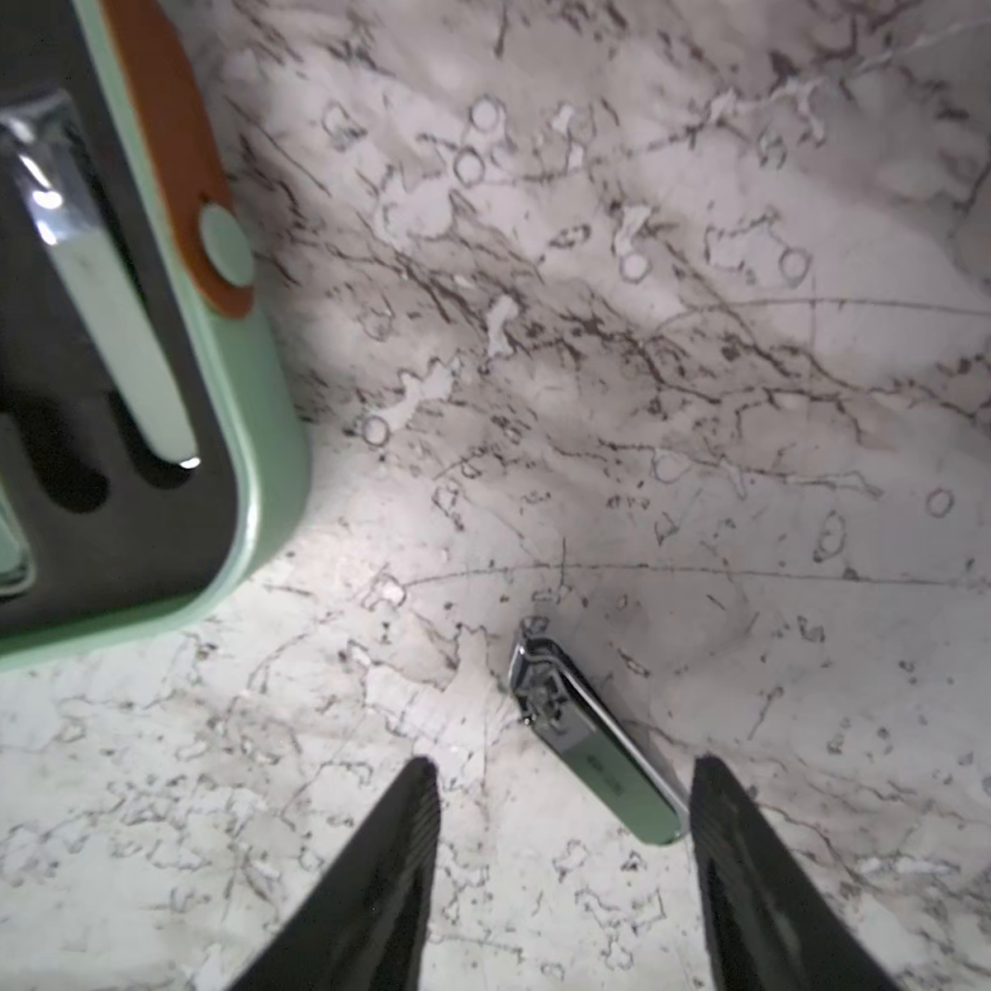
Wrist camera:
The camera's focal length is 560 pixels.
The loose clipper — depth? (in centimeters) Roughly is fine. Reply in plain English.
Close to 11 cm.

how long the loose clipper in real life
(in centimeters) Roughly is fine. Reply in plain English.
close to 6 cm

